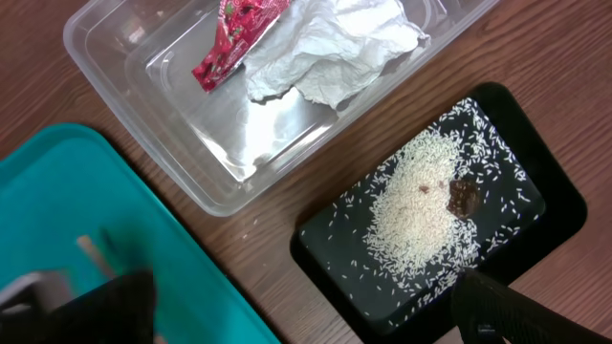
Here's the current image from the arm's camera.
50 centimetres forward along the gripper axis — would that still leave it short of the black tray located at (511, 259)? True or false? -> False.
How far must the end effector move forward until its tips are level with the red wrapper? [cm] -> Approx. 24.6 centimetres.
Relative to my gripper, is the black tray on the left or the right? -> Right.
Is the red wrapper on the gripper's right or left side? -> Left.
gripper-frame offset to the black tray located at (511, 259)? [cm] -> Right 23.2 centimetres, down 16.3 centimetres and forward 20.3 centimetres.
